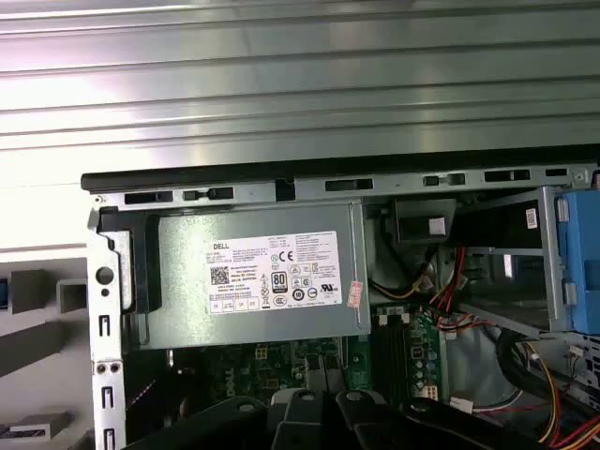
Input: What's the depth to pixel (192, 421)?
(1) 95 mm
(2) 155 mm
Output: (1)
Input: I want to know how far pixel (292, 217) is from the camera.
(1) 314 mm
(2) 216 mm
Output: (2)
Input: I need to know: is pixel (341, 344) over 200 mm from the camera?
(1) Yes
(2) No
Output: (1)
